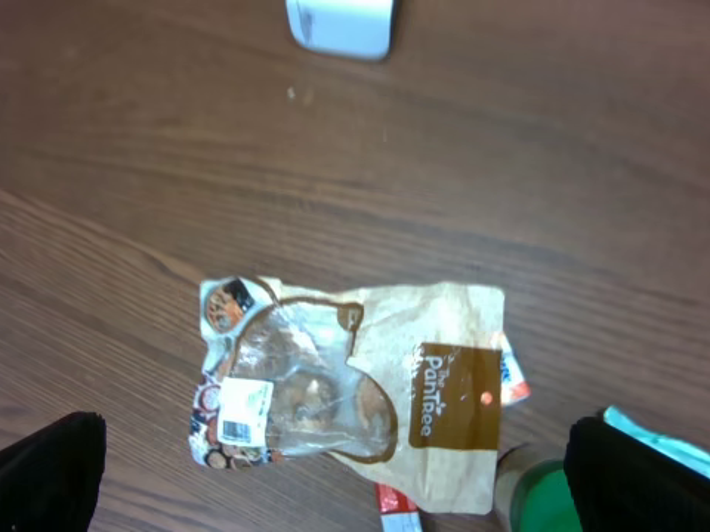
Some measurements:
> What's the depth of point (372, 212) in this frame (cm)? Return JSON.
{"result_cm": 39.6}
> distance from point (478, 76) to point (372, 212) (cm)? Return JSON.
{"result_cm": 15.1}
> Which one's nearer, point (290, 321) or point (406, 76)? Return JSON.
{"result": "point (290, 321)"}
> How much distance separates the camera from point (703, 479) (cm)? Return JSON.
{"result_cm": 6.9}
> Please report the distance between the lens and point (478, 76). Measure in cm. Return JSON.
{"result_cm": 41.3}
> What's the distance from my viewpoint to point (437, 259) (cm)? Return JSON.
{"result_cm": 38.3}
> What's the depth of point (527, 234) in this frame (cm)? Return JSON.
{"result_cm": 38.0}
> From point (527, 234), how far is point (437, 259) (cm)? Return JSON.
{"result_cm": 7.3}
